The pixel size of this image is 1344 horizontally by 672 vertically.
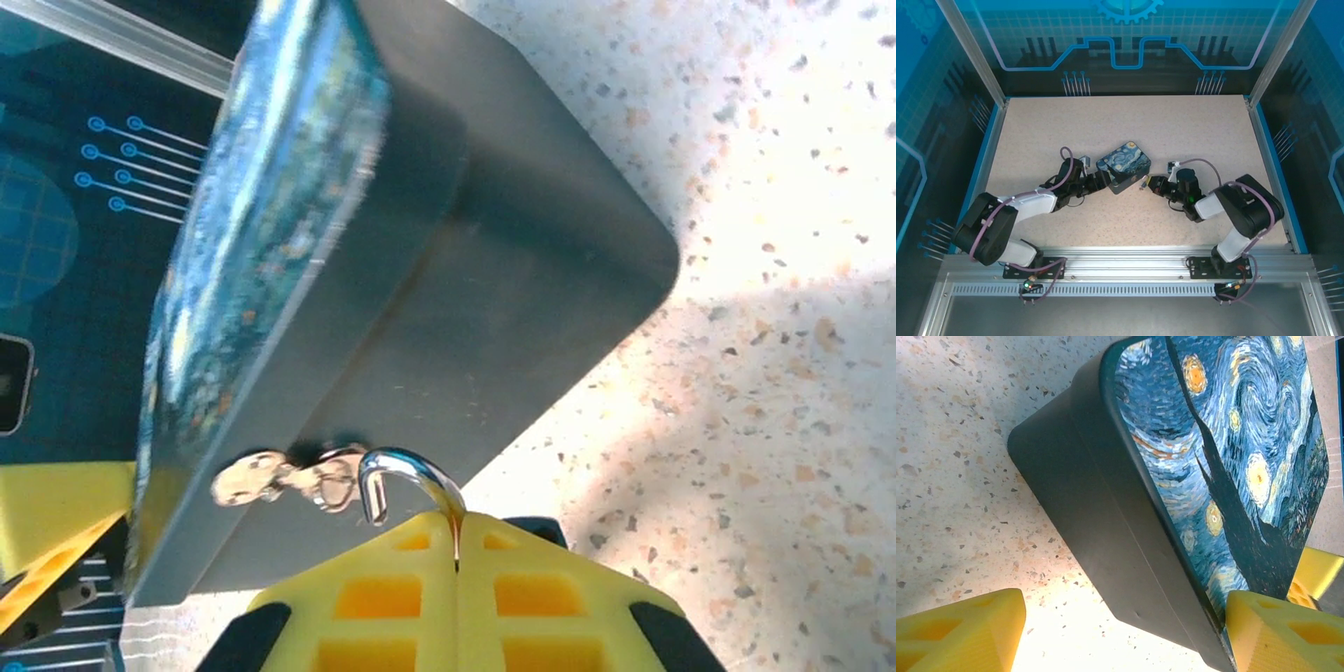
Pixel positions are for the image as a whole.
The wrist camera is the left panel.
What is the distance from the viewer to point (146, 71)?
71.1 cm

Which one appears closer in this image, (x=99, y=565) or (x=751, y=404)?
(x=751, y=404)

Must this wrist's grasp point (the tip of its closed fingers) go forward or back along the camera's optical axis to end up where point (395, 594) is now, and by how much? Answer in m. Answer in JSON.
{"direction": "back", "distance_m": 0.020}

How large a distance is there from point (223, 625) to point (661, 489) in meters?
0.301

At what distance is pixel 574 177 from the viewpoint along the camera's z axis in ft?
0.332

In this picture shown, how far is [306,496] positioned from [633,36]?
14.3cm

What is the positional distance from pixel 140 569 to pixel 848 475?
0.170m

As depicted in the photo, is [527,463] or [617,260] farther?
[527,463]

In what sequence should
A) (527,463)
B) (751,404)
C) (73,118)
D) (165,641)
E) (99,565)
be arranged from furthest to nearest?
(73,118), (165,641), (99,565), (527,463), (751,404)

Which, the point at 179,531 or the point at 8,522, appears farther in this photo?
the point at 8,522

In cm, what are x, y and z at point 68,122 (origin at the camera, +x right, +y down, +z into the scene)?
(-46.2, -26.6, 65.8)

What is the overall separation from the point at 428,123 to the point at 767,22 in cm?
8.3

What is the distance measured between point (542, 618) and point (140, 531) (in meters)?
0.147

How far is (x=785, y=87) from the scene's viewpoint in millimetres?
105

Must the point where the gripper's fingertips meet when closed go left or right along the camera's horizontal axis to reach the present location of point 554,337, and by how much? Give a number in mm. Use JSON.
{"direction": "right", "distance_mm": 21}

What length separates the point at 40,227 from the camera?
634 millimetres

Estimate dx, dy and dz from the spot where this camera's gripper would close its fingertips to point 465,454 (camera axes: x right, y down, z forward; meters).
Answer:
(0.003, -0.005, 0.053)

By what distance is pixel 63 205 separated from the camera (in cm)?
64.9

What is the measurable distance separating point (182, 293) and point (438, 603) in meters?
0.149

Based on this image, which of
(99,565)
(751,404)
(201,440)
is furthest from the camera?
(99,565)

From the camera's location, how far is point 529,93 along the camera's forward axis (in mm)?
136

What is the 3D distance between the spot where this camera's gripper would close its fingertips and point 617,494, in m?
0.043

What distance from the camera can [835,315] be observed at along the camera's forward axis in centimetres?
9.0

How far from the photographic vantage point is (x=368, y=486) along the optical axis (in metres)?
0.108

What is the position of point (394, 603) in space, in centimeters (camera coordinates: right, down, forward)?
(-0.8, 3.5, 7.3)

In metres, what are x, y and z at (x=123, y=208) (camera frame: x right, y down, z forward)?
(-0.412, -0.167, 0.686)

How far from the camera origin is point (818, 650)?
8.4cm
